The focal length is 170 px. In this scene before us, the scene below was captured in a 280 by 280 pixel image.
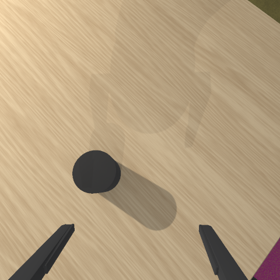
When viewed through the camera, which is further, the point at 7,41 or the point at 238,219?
the point at 7,41

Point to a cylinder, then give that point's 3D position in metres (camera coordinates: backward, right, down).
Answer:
(95, 172), at (-0.148, -0.036, 0.027)

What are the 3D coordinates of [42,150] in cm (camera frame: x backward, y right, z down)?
(-18.8, -9.9, 1.1)

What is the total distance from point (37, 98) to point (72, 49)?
0.07m

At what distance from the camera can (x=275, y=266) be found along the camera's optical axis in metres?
0.53

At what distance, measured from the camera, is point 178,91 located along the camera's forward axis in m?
0.20

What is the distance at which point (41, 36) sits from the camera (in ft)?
0.74

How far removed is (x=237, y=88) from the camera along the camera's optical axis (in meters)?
0.20

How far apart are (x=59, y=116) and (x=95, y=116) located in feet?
0.13

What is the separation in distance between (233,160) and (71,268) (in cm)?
18.7

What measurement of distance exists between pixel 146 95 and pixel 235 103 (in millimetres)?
106

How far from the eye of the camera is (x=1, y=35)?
22.7 centimetres

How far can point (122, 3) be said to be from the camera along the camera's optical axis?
240 millimetres

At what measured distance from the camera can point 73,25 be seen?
231mm

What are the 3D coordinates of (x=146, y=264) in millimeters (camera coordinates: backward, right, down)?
(-159, 7, 113)

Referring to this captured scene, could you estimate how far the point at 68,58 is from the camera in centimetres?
21.8
